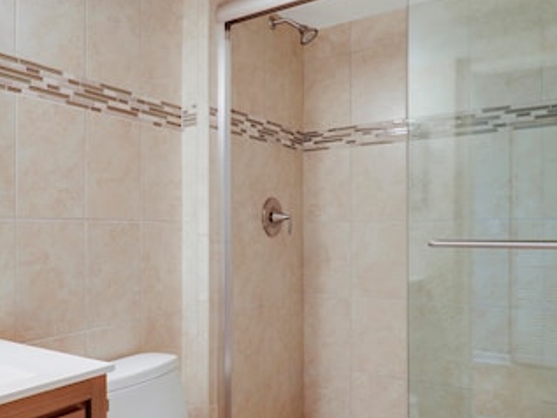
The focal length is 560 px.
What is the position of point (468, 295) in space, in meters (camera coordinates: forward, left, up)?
(1.88, -0.58, -0.28)

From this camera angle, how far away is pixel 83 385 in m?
1.12

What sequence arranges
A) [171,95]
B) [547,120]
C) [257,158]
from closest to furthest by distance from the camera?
[547,120] → [171,95] → [257,158]

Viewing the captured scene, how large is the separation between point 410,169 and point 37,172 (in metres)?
1.19

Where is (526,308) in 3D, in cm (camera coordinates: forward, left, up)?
(183, -73, -30)

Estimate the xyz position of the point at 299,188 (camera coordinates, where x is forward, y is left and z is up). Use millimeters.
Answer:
(2898, -91, 100)

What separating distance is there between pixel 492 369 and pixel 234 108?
1.34 meters

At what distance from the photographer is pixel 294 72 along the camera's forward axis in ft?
9.38

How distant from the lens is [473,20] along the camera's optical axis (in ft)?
6.21

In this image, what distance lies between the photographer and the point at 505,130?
72.4 inches

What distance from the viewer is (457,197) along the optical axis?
6.20 ft

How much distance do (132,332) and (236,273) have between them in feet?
1.81

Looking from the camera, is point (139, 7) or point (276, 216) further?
point (276, 216)

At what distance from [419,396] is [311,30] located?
5.83 feet

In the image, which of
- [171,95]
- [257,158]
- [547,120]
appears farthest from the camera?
[257,158]

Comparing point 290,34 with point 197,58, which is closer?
point 197,58

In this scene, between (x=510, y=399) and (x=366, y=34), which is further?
(x=366, y=34)

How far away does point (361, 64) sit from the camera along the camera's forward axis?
2.82m

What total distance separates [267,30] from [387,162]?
2.69 feet

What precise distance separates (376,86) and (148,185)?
130 centimetres

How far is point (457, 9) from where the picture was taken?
191 centimetres

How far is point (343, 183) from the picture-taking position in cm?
283

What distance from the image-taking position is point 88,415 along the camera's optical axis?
1.13 meters
